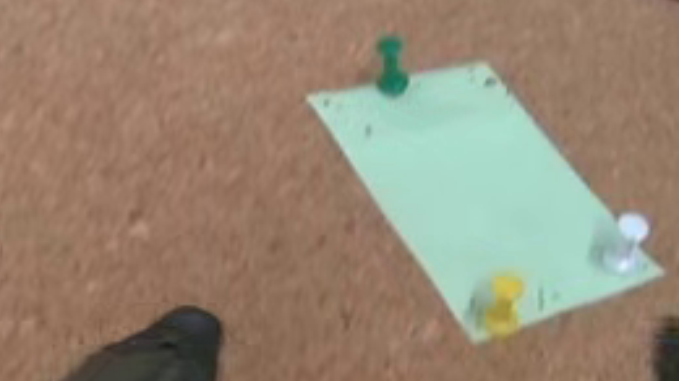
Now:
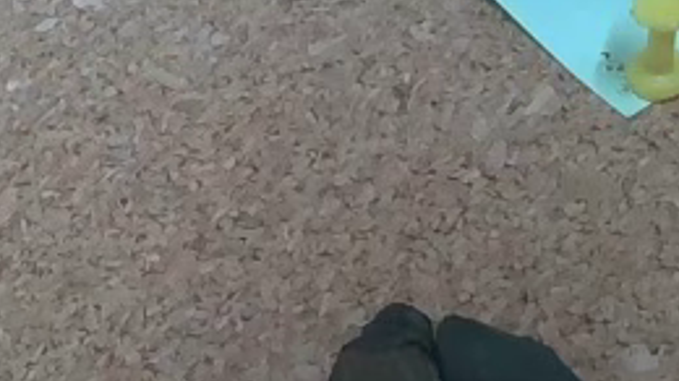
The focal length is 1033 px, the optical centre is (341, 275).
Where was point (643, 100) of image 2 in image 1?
[490, 335]
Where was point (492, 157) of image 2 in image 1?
[401, 363]
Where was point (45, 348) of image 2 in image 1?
out of view
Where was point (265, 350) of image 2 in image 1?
out of view
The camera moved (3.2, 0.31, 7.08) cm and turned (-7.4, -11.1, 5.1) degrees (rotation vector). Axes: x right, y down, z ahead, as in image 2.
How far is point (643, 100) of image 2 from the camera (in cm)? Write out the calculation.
Match in image 1: (490, 335)
Lens distortion: small
With the camera's turn undone = (490, 335) rotated by (7.4, 11.1, -5.1) degrees = (702, 177)
Shift in y = 177 − 100 = 77 px
Pixels from centre = 177 − 275 = -98 px
Depth = (focal length × move down − pixels from centre × move ahead) / shift = (1033 × 0.31 − (-98) × 7.08) / 77 = (320.23 − (-693.84)) / 77 = 1014.07 / 77 = 13.2 cm
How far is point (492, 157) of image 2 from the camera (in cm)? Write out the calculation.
Match in image 1: (401, 363)
Lens distortion: small
With the camera's turn undone = (401, 363) rotated by (7.4, 11.1, -5.1) degrees = (608, 215)
Shift in x = 608 − 492 = 116 px
Pixels from centre = 608 − 341 = 267 px
Depth = (focal length × move right − pixels from centre × move ahead) / shift = (1033 × 3.2 − 267 × 7.08) / 116 = (3305.6 − 1890.36) / 116 = 1415.24 / 116 = 12.2 cm
